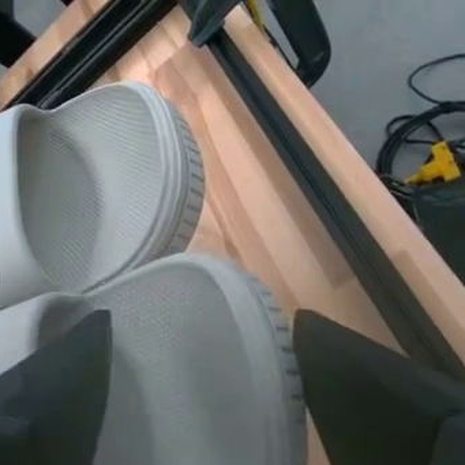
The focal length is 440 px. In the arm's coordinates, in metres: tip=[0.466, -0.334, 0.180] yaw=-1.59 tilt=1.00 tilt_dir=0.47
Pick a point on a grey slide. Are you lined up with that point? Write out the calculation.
Grey slide: pixel (184, 368)
Where the gripper would land if it went straight down: (213, 326)
Error right in the picture ≈ -0.010 m
Error up in the picture ≈ -0.008 m
Picture right, in the arm's axes = (cos(yaw), sin(yaw)) = (cos(-1.59), sin(-1.59)) = (-0.019, -1.000)
Picture up, in the arm's axes = (-sin(yaw), cos(yaw)) = (1.000, -0.019)
Move = error right × picture right + error up × picture up = -0.010 × (-0.019, -1.000) + (-0.008) × (1.000, -0.019) = (-0.008, 0.010) m
Target = tip + move = (0.466, -0.334) + (-0.008, 0.010) = (0.458, -0.324) m
Length of the move = √((-0.008)² + 0.010²) = 0.013 m
Lined up (within 0.02 m)? 0.013 < 0.02, so yes
